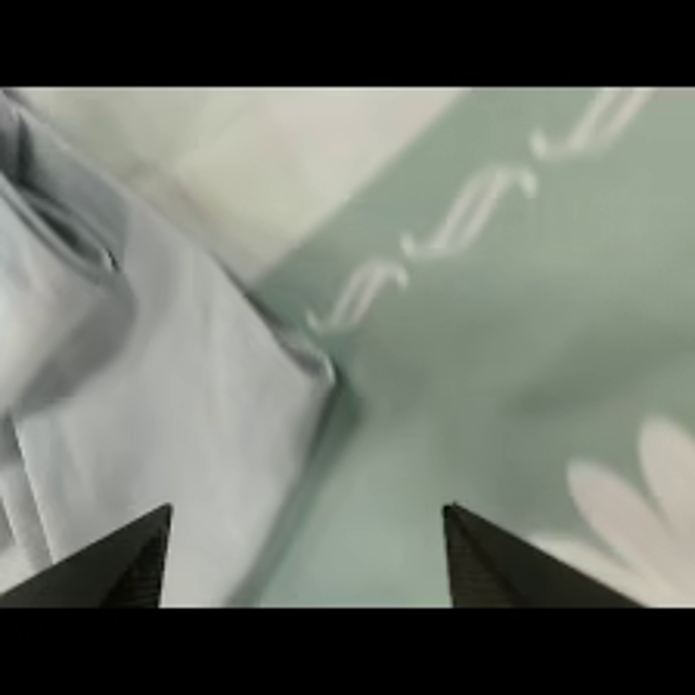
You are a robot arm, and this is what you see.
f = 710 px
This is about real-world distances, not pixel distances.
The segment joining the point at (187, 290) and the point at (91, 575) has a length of 10.6 centimetres.
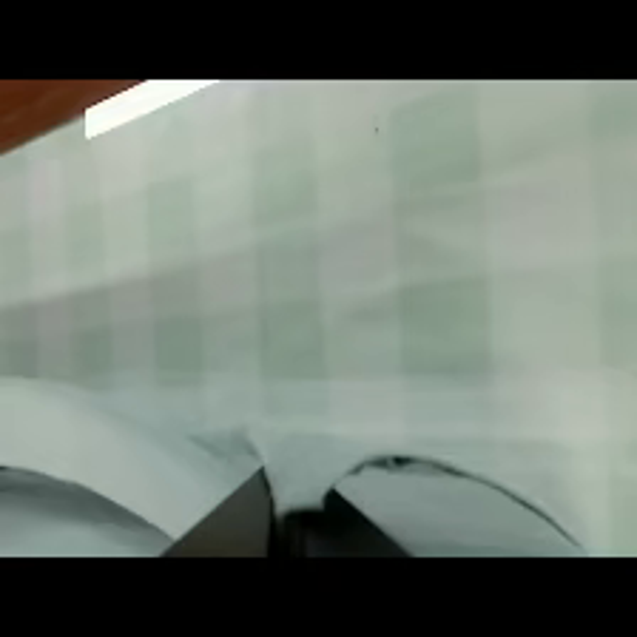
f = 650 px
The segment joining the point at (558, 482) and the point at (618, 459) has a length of 2.3 centimetres.
